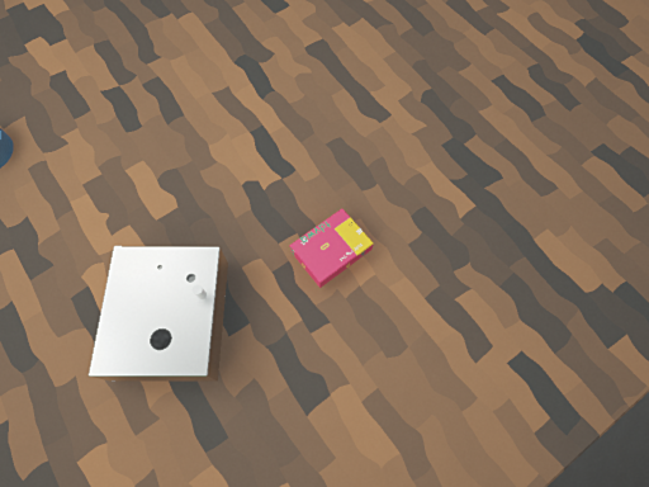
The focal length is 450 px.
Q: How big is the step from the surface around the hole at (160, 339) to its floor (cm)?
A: about 3 cm
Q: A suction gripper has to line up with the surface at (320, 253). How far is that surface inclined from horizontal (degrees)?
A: about 0 degrees
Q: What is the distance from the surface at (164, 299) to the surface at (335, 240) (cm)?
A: about 15 cm
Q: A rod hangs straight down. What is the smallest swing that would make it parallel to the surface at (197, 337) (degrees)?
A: about 90 degrees
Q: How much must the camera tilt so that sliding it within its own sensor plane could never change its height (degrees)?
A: about 23 degrees
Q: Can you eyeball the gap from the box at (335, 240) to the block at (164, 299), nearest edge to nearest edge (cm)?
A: about 6 cm
